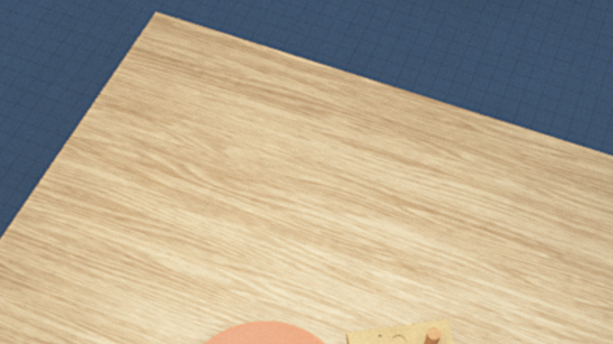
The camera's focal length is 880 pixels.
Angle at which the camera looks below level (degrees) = 55
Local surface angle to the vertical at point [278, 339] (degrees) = 61
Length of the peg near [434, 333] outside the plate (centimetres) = 5.0
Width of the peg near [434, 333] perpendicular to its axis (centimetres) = 1.6
